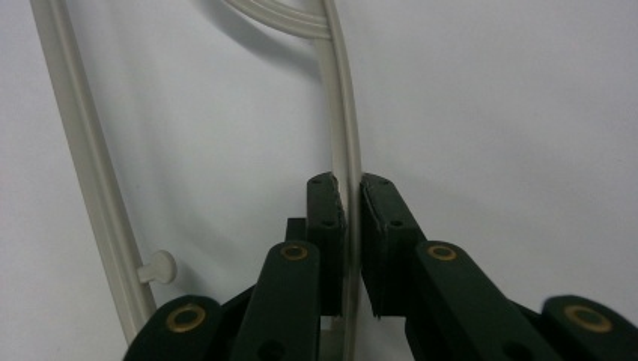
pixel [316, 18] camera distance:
10 cm
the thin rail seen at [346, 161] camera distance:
9 cm
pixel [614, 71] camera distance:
12 cm
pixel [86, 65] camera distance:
13 cm
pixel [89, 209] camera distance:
9 cm
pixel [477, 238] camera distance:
11 cm
